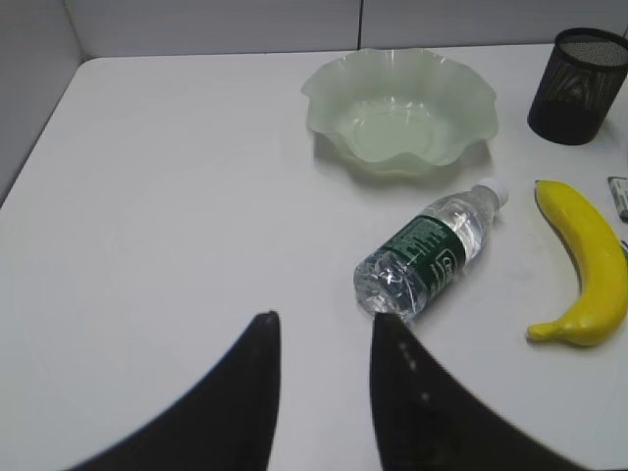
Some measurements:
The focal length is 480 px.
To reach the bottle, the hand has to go right.
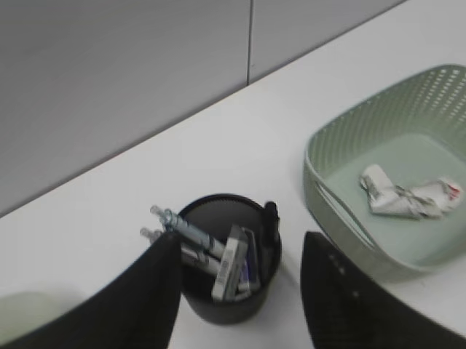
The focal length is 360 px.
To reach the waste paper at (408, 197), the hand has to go right.
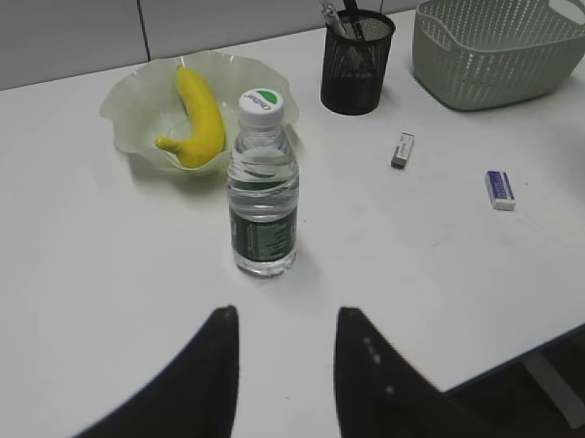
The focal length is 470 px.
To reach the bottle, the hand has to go left.
